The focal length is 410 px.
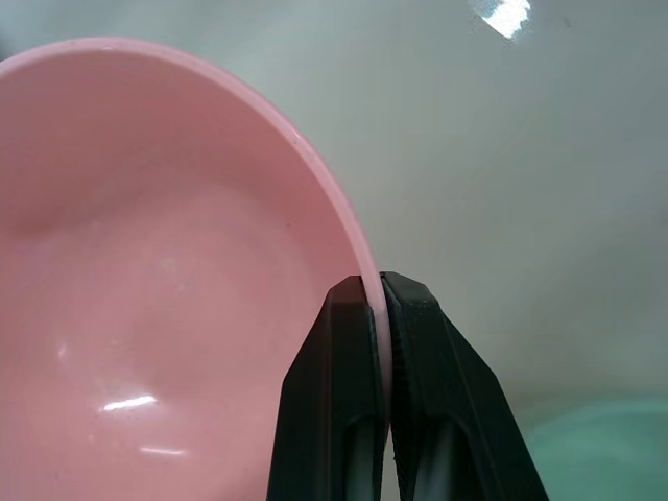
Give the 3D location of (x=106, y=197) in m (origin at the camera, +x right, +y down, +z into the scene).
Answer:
(-0.070, -0.017, 0.126)

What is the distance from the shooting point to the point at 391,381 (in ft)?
0.241

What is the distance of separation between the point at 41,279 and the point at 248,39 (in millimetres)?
134

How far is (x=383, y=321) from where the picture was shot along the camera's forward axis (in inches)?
3.00

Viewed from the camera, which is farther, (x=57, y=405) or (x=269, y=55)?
(x=269, y=55)

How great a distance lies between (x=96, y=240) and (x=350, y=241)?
9.5 centimetres

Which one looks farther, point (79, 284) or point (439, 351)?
point (79, 284)

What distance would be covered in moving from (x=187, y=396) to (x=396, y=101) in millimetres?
137

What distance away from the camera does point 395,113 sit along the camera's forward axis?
172 millimetres

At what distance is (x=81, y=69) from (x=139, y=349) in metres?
0.085

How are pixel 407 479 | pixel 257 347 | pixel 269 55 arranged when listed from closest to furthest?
pixel 407 479
pixel 257 347
pixel 269 55

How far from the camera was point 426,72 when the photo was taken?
169mm

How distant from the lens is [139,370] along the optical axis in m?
0.133

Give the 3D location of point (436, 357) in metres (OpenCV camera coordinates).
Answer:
(0.017, 0.017, 0.066)

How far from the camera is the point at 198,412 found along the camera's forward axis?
0.426ft

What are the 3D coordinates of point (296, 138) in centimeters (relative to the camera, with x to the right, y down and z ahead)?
(-0.7, -2.0, 7.4)

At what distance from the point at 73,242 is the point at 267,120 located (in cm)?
9.3

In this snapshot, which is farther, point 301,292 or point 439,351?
point 301,292

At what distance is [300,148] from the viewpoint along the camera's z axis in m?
0.074

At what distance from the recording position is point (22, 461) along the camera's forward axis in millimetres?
126

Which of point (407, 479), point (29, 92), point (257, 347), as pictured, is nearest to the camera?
point (407, 479)

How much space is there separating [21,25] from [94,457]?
230mm

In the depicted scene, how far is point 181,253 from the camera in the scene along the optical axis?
12.7cm
